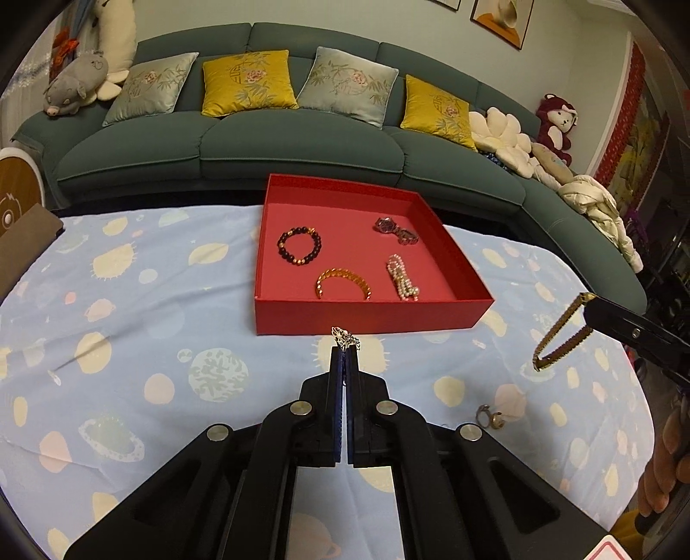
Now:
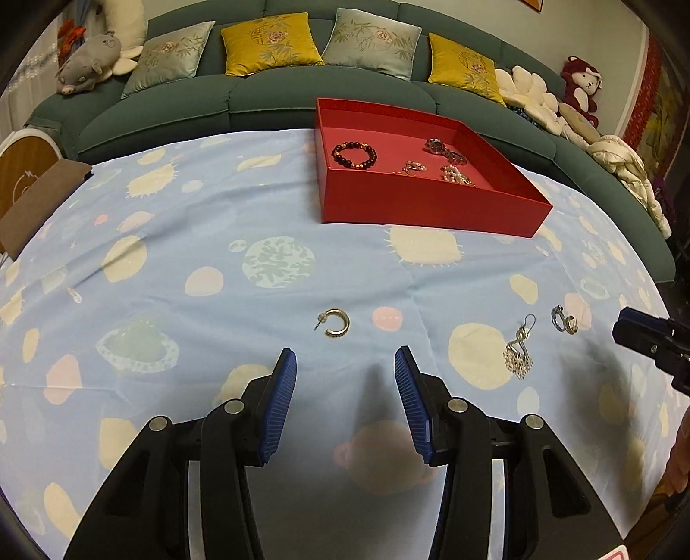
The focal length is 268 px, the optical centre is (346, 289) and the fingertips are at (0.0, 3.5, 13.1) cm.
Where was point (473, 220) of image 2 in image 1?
[405, 323]
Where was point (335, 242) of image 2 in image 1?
[267, 357]
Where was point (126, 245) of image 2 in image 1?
[92, 341]
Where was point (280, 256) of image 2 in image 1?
[219, 369]
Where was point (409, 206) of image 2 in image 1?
[336, 322]
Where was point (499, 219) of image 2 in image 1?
[434, 319]
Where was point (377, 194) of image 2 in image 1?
[303, 316]
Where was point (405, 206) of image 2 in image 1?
[332, 323]
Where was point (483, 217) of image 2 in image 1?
[416, 320]
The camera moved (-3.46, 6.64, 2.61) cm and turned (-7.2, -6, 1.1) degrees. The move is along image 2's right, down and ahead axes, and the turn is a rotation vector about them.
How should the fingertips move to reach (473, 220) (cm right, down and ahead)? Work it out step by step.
Same point in image 1: (405, 323)
Lens distortion: too large to triangulate
Depth by eye ~ 22.3 cm
Right of the camera ~ 11.8 cm
Down from the camera ~ -6.5 cm
From the fingertips = (right, down, depth) - fingertips = (11.8, -6.5, 22.3) - (0.0, 3.5, 13.1) = (11.8, -10.0, 9.2) cm
Would the fingertips close on that exact spot? no
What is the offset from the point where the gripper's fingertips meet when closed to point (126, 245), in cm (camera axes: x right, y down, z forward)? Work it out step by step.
Same point in image 1: (92, 341)
Lens distortion: too large to triangulate
Depth by eye ~ 16.5 cm
Right of the camera ~ -18.4 cm
Down from the camera ~ -3.7 cm
From the fingertips = (right, down, depth) - fingertips = (-18.4, -3.7, 16.5) - (0.0, 3.5, 13.1) = (-18.4, -7.2, 3.4) cm
Would the fingertips close on that exact spot? no
